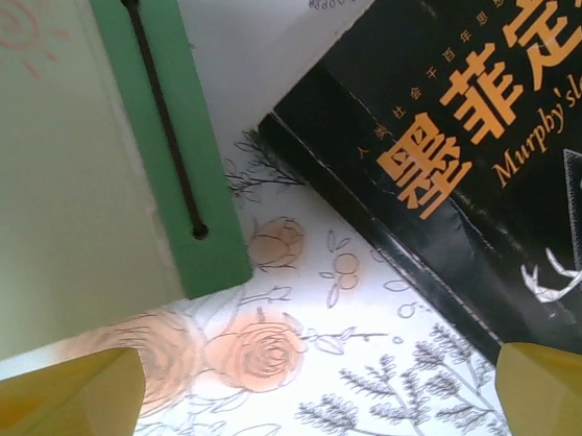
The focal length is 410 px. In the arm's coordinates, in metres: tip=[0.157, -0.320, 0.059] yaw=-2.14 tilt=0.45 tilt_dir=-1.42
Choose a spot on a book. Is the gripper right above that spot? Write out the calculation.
Book: at (466, 125)
Spot straight below the gripper: (274, 297)
Offset right in the picture ≈ 0.062 m
Offset up in the picture ≈ 0.055 m
Picture right, in the arm's axes = (cos(yaw), sin(yaw)) = (cos(-2.14), sin(-2.14)) = (-0.539, -0.842)
Picture up, in the arm's axes = (-sin(yaw), cos(yaw)) = (0.842, -0.539)
Move = offset right × picture right + offset up × picture up = 0.062 × (-0.539, -0.842) + 0.055 × (0.842, -0.539) = (0.013, -0.082) m
New position = tip + move = (0.157, -0.320) + (0.013, -0.082) = (0.170, -0.402) m
Length of the move = √(0.013² + (-0.082)²) = 0.083 m
Lined up (within 0.02 m)? 0.083 ≥ 0.02, so no
